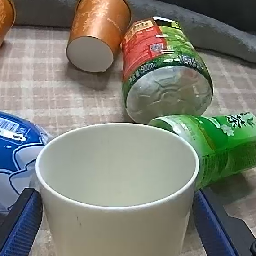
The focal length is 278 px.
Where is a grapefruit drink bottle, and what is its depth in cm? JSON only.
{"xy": [164, 73], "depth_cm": 21.9}
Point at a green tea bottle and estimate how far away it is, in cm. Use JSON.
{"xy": [218, 145], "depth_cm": 19.8}
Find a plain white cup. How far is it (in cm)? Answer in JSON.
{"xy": [119, 217], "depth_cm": 8.9}
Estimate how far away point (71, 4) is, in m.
0.316
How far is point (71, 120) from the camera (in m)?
0.250
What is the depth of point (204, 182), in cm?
19.6
